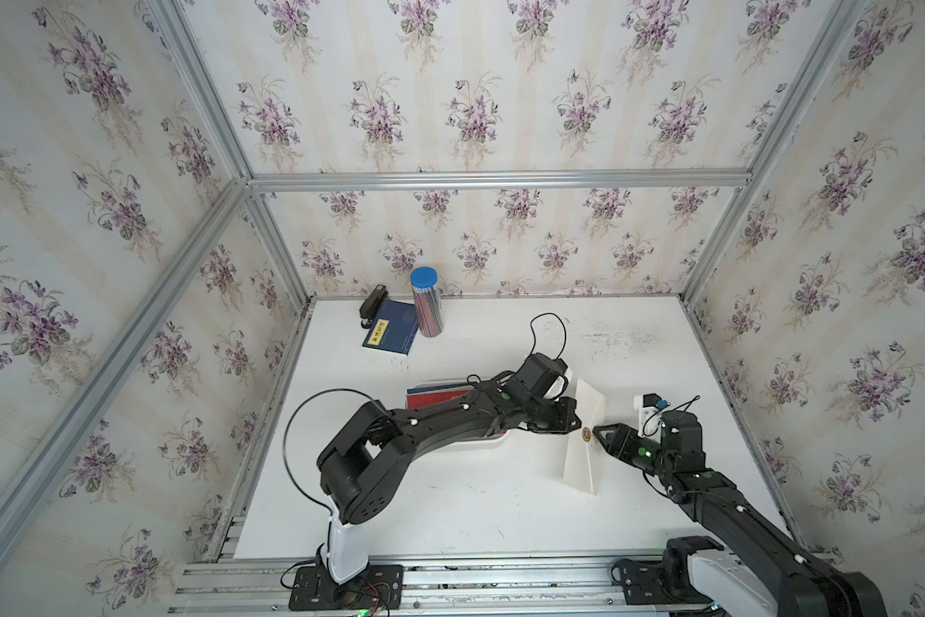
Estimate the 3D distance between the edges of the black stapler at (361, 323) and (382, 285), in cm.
14.3
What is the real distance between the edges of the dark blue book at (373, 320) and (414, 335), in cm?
13.1
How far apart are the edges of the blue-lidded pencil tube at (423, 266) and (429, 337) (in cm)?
20.5
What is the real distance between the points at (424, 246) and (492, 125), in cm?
37.7
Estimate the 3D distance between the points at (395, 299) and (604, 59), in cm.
80.4
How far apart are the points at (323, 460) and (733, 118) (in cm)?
105.8
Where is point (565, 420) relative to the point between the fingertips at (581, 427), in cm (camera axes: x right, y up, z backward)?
-5.1, 3.4, 9.1
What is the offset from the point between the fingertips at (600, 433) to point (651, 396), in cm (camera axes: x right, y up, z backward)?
8.1, 9.1, 6.9
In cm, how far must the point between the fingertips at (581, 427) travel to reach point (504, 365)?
29.7
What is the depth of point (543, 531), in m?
0.818
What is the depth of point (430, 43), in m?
0.786
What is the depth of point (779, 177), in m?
0.914
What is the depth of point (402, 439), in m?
0.496
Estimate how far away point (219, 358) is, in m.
0.896
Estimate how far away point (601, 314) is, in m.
1.213
